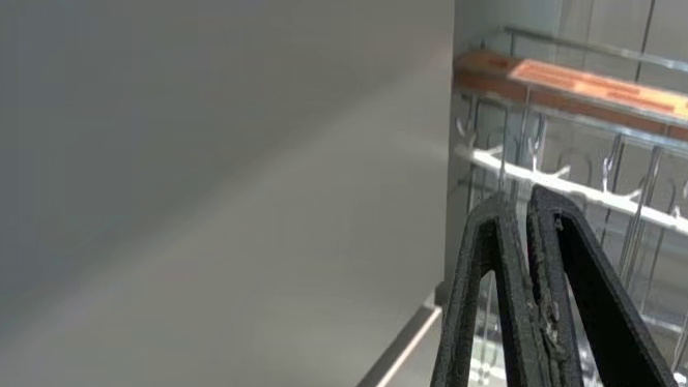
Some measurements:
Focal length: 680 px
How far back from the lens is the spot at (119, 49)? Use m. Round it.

0.23 m

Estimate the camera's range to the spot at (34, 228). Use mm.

223 mm

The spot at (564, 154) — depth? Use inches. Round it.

24 in

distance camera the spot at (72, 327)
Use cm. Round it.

25 cm

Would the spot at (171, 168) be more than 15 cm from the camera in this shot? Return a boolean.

true

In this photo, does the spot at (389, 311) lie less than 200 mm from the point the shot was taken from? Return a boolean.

false

